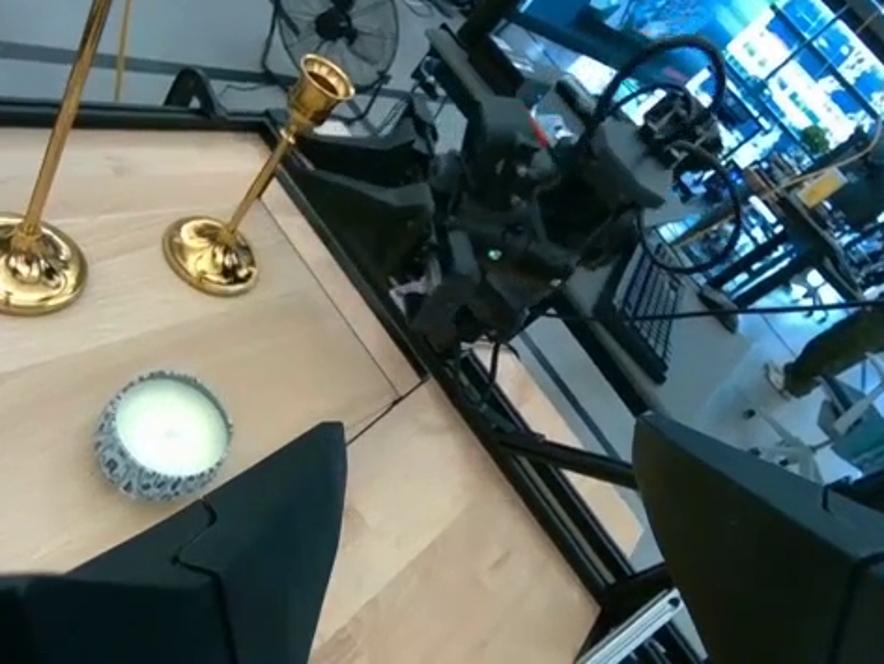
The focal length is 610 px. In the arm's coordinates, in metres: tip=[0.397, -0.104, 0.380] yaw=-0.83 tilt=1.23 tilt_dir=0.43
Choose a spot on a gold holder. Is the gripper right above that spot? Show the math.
Gold holder: at (204, 244)
Spot straight below the gripper: below the image
Error right in the image ≈ -0.020 m
Error up in the image ≈ 0.264 m
Image right, in the arm's axes = (cos(yaw), sin(yaw)) = (cos(-0.83), sin(-0.83)) = (0.675, -0.738)
Image up, in the arm's axes = (-sin(yaw), cos(yaw)) = (0.738, 0.675)
Move = error right × image right + error up × image up = -0.020 × (0.675, -0.738) + 0.264 × (0.738, 0.675) = (0.181, 0.193) m
Goal = tip + move = (0.397, -0.104) + (0.181, 0.193) = (0.578, 0.089) m
Length of the move = √(0.181² + 0.193²) = 0.265 m
Lined up (within 0.02 m)? 0.265 ≥ 0.02, so no
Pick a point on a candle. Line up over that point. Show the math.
Candle: at (161, 442)
Spot straight below the gripper: below the image
Error right in the image ≈ -0.007 m
Error up in the image ≈ 0.100 m
Image right, in the arm's axes = (cos(yaw), sin(yaw)) = (cos(-0.83), sin(-0.83)) = (0.675, -0.738)
Image up, in the arm's axes = (-sin(yaw), cos(yaw)) = (0.738, 0.675)
Move = error right × image right + error up × image up = -0.007 × (0.675, -0.738) + 0.100 × (0.738, 0.675) = (0.069, 0.073) m
Goal = tip + move = (0.397, -0.104) + (0.069, 0.073) = (0.466, -0.031) m
Length of the move = √(0.069² + 0.073²) = 0.100 m
Already lined up (within 0.02 m)? 0.100 ≥ 0.02, so no
